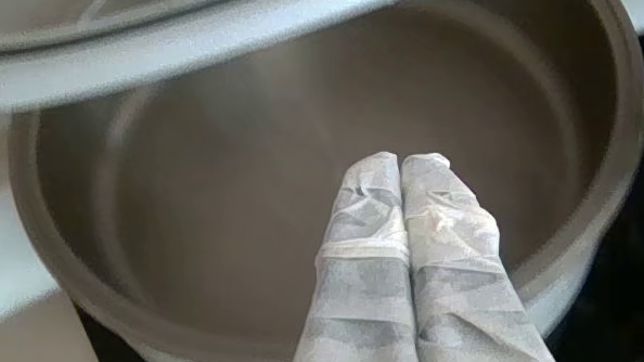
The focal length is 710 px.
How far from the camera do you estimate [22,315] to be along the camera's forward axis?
0.435m

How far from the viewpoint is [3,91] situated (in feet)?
0.690

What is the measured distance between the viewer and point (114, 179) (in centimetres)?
45.1

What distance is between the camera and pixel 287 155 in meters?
0.476

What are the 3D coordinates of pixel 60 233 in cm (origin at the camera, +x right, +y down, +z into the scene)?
(-12.6, 2.6, 34.2)

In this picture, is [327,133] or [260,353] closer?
[260,353]

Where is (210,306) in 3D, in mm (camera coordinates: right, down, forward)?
(-64, 73, 407)

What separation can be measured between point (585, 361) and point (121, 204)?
290 mm

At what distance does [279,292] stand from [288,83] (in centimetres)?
16.2

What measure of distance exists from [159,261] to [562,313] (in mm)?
234

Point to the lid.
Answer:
(297, 4)

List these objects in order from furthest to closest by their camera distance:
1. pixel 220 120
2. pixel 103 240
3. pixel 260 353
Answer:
1. pixel 220 120
2. pixel 103 240
3. pixel 260 353

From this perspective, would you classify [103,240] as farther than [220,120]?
No

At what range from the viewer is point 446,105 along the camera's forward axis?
46.7 centimetres

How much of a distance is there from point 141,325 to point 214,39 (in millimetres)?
154

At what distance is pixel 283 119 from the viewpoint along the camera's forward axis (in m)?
0.492

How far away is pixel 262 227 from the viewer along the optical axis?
17.57 inches

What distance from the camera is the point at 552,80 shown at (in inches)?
17.16
